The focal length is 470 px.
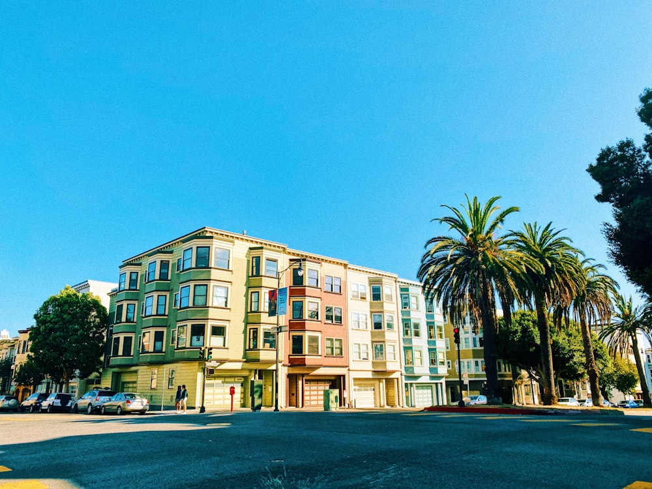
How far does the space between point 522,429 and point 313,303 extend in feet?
119

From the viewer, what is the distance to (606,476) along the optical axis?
771cm

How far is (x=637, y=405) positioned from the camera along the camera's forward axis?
225 ft

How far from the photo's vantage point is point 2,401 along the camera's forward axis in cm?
4672

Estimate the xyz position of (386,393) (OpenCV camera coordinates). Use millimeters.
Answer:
(7324, 17898, 56531)

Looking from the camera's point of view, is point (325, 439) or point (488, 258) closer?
point (325, 439)

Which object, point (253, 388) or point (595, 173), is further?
point (253, 388)

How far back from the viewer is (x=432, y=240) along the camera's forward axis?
35.2 meters

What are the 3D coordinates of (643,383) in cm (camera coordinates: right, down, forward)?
(3403, 1483, 5038)

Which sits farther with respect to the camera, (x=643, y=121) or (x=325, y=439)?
(x=643, y=121)

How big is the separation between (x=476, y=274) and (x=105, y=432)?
25202 mm

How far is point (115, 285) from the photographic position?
68.6 metres

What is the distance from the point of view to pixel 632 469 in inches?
323

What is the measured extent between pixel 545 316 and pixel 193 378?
2970 centimetres

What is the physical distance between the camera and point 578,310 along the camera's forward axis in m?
42.7

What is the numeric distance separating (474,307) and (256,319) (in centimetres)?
2079

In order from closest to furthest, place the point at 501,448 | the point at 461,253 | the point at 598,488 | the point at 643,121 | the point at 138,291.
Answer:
the point at 598,488
the point at 501,448
the point at 643,121
the point at 461,253
the point at 138,291

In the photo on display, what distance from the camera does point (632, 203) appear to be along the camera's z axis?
20109 millimetres

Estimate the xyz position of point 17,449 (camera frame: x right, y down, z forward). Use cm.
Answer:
(-764, 508, 1166)

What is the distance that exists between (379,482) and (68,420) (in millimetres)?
22425

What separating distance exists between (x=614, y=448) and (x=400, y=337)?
48.2 m

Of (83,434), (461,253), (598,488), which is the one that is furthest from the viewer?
(461,253)

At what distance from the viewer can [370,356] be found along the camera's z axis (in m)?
54.4
